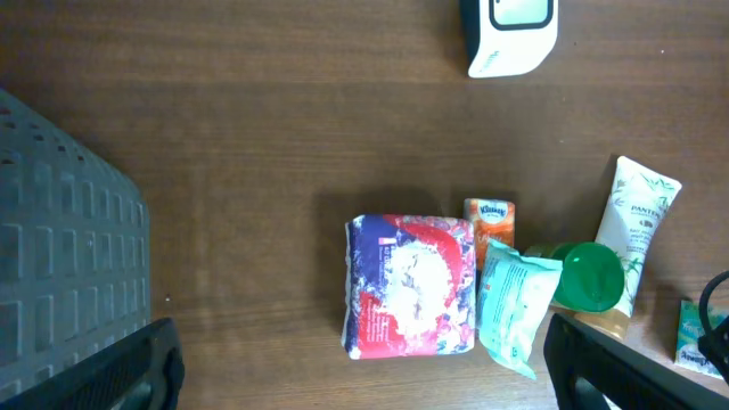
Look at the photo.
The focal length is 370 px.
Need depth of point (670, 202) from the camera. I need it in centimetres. 43.2
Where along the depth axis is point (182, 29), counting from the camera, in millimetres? 410
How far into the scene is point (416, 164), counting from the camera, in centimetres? 42.3
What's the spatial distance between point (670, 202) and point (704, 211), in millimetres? 76
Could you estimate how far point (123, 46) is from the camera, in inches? 15.7
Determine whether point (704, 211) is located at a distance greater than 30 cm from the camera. yes
